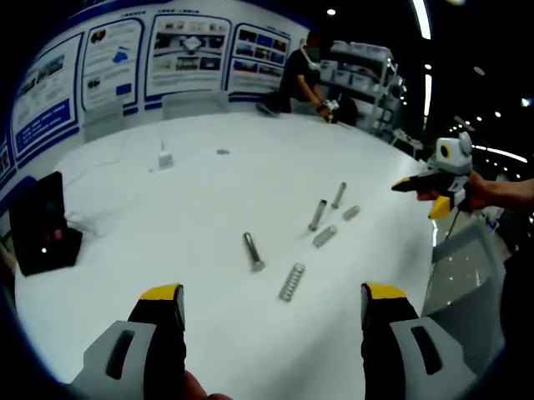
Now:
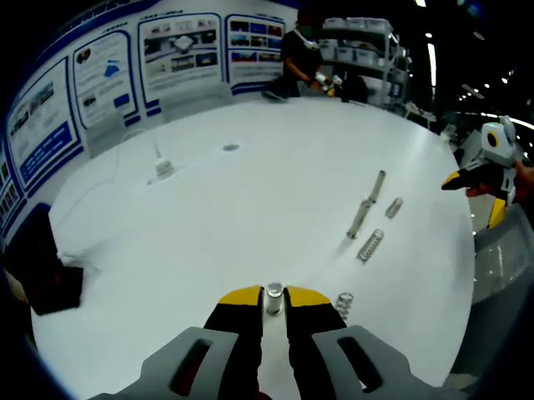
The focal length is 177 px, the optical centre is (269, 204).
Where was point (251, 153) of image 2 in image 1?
[240, 159]
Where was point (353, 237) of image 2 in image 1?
[313, 230]
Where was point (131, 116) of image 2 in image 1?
[130, 106]
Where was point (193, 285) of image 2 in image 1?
[186, 248]
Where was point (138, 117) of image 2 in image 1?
[135, 109]
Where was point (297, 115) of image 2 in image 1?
[284, 131]
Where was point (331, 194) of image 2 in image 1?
[300, 197]
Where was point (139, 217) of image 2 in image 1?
[143, 196]
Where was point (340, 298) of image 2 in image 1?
[295, 268]
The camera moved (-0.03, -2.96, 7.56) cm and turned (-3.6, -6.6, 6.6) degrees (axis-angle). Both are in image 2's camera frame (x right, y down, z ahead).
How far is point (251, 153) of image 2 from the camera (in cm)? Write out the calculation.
Match in image 1: (240, 159)
Lens distortion: small
Without the rotation = (240, 159) rotated by (3.6, 6.6, -6.6) degrees = (255, 150)
Shift in x = 255 − 251 = 4 px, too small to triangulate
Estimated depth ≈ 38.9 cm
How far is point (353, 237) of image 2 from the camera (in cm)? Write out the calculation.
Match in image 1: (313, 230)
Lens distortion: too large to triangulate
Estimated depth ≈ 21.2 cm
